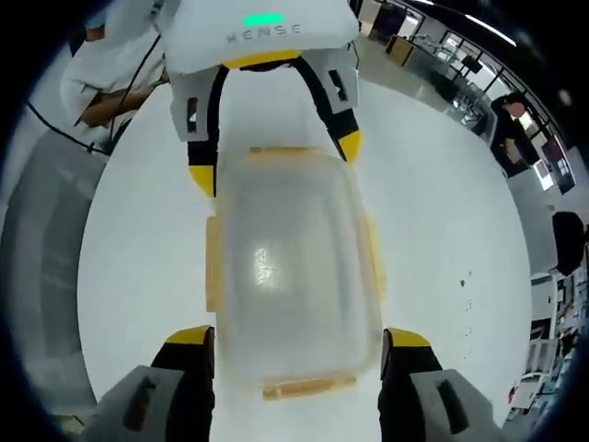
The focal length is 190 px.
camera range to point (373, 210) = 22.6 centimeters
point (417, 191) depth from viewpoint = 25.0 centimeters
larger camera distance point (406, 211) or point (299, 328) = point (406, 211)
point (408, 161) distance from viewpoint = 26.9 centimeters
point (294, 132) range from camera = 25.1 centimeters
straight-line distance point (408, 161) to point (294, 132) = 19.2 centimeters
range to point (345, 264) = 17.3 centimeters
